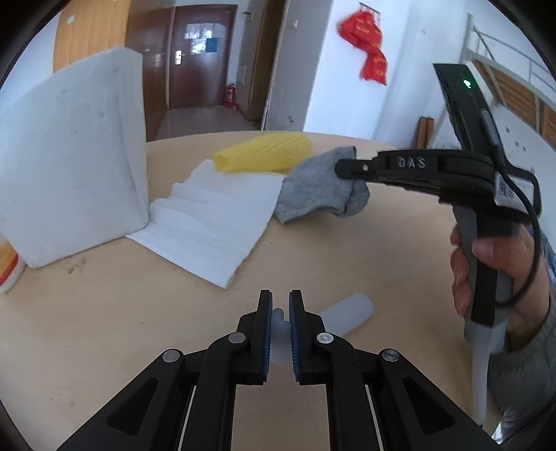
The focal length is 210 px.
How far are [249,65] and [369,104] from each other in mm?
1876

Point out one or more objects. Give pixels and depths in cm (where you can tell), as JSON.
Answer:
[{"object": "big white foam block", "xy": [70, 173]}, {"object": "net sleeve", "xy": [264, 154]}, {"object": "grey sock", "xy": [313, 190], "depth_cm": 19.4}, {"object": "wooden table", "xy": [104, 312], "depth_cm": 11.3}, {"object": "translucent white soft strip", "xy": [348, 311], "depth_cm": 14.0}, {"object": "pleated white foam sheet", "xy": [215, 222], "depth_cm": 18.6}]

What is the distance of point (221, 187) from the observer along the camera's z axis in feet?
0.720

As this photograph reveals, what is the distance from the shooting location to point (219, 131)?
2.194 m

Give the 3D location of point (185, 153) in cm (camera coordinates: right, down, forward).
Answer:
(-13.8, -12.9, 27.4)

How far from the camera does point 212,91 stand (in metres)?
2.846

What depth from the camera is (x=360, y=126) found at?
153.4cm

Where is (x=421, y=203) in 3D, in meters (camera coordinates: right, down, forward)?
(0.238, -0.064, 0.297)

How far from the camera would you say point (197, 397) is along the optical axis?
46 mm

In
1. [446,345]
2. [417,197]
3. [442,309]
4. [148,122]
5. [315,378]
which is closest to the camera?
[315,378]

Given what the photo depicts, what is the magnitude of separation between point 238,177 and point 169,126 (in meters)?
2.790

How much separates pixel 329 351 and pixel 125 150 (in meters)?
0.172

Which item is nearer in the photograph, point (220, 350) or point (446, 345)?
point (220, 350)

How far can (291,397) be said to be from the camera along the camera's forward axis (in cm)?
10.4

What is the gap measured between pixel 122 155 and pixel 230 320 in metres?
0.141

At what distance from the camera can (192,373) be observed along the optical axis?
0.062 m

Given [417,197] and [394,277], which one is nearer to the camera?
[394,277]

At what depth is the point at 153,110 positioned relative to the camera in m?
1.683
